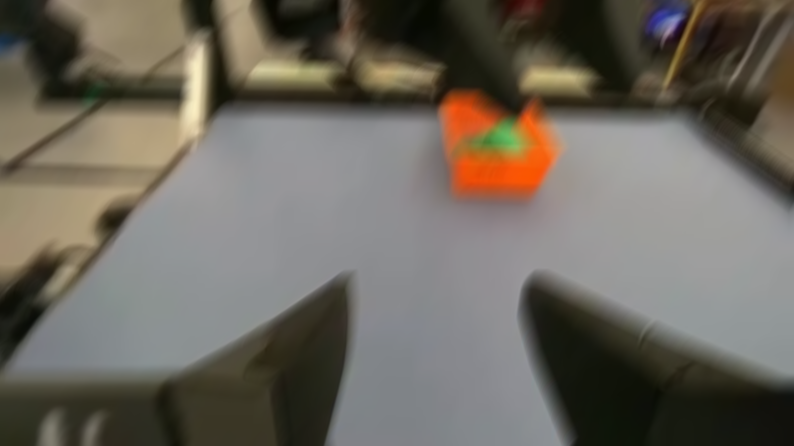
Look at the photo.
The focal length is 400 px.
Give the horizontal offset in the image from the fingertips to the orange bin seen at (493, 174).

0.092 meters right.

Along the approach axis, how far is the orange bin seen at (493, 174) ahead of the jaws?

0.328 meters.

